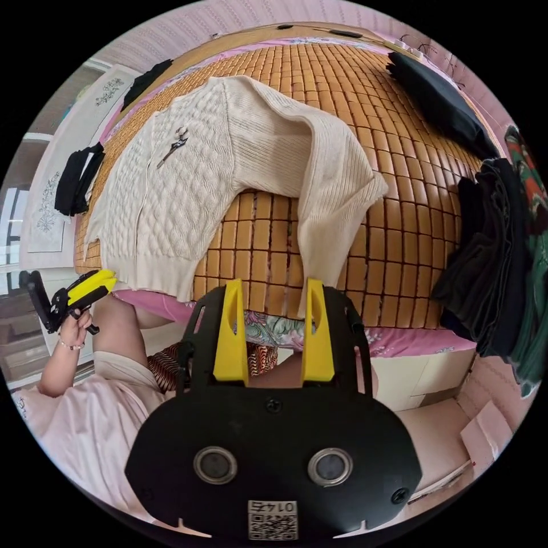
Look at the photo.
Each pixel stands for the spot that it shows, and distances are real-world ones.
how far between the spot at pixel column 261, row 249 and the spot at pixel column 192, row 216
11.8 centimetres.
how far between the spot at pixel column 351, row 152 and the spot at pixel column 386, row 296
17.1 centimetres.
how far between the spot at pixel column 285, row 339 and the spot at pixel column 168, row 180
33.3 centimetres.
